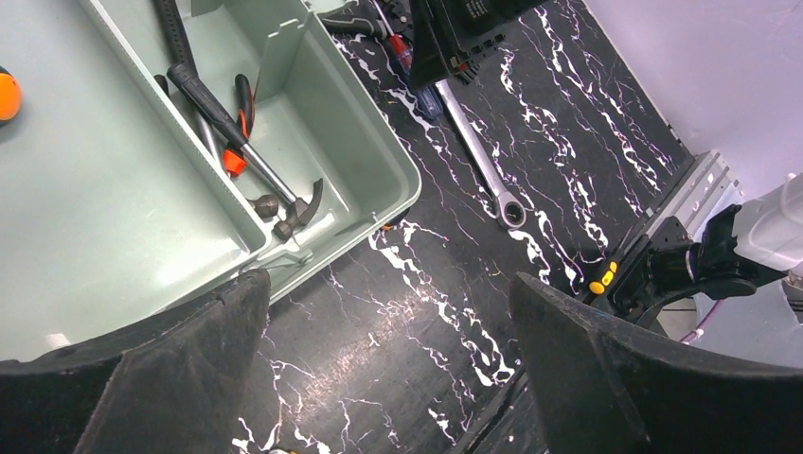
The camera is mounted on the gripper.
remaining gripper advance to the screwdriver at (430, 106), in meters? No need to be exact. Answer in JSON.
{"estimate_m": 0.33}
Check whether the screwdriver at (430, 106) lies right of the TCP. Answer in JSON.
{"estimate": true}
